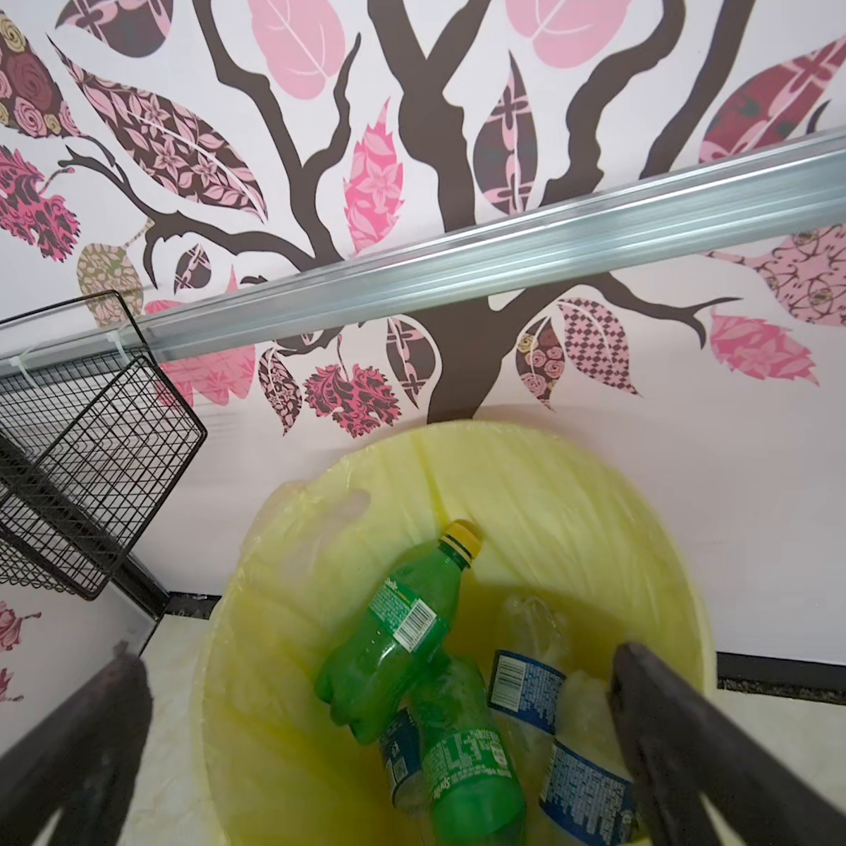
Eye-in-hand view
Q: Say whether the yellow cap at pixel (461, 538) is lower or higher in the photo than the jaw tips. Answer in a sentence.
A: In the photo, the yellow cap at pixel (461, 538) appears higher than the jaw tips.
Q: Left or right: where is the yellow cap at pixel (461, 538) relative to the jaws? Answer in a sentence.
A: The yellow cap at pixel (461, 538) is positioned to the gripper's right.
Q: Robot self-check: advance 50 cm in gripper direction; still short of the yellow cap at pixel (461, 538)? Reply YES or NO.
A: NO
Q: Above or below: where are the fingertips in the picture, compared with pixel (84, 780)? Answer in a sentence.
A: In the picture, the fingertips are above pixel (84, 780).
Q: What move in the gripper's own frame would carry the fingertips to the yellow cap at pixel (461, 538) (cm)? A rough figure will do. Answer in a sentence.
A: Move 7 cm to the right, 18 cm down and 24 cm forward.
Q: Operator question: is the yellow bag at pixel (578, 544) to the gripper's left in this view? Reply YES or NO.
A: NO
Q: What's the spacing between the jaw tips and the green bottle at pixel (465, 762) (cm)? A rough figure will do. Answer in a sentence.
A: The gap from the gripper tips to the green bottle at pixel (465, 762) is around 28 cm.
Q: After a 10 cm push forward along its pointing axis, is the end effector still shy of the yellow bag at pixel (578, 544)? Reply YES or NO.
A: YES
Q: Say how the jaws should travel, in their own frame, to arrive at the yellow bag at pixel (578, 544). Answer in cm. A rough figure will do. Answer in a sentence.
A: It's 15 cm to the right, 15 cm down and 20 cm forward in the gripper's frame.
